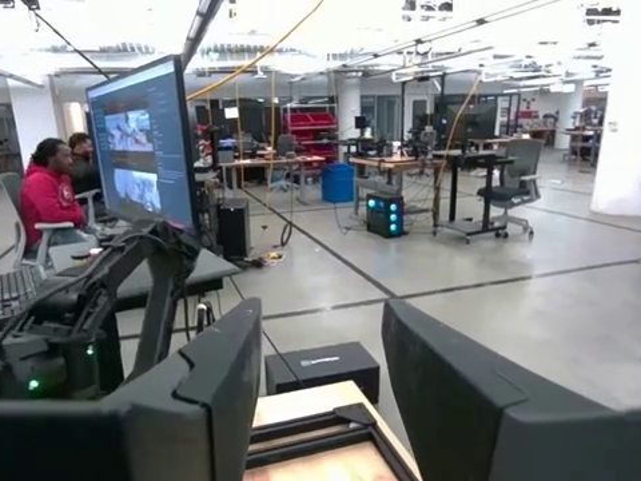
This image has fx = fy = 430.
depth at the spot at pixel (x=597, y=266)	4241 millimeters.
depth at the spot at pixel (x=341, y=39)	5651 millimeters.
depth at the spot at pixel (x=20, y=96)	5352 millimeters.
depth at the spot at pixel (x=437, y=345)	79 millimeters.
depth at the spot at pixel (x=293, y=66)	5841 millimeters.
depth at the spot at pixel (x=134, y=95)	1059 millimeters.
